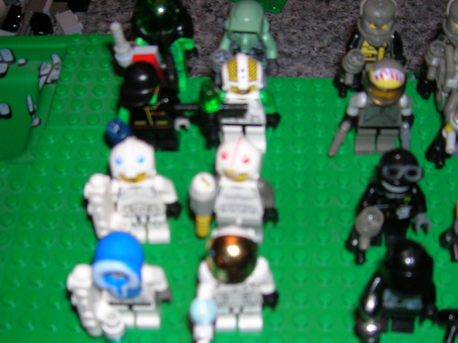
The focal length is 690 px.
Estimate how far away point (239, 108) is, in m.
0.24
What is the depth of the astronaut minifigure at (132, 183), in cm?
22.1
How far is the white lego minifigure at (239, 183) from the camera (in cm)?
22.1
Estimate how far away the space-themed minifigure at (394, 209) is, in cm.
21.6
